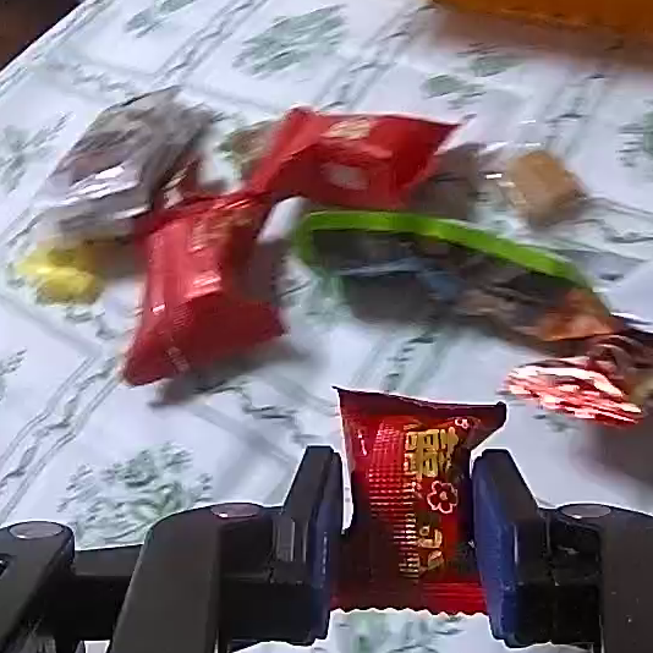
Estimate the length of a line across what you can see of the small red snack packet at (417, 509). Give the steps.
Physical size ≈ 3.2 cm
Endpoints: (414, 610), (422, 402)
Size in the image = √((422 − 414)² + (610 − 402)²) = 208 px
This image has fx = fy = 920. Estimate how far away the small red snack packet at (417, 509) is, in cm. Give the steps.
Distance from the camera = focal length × physical size ÷ size in the image = 920 × 3.2 ÷ 208 = 14.2 cm
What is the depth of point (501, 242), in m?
0.249
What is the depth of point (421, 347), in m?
0.267
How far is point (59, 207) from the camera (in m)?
0.298
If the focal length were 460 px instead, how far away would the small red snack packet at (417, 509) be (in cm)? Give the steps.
Distance from the camera = focal length × physical size ÷ size in the image = 460 × 3.2 ÷ 208 = 7.1 cm
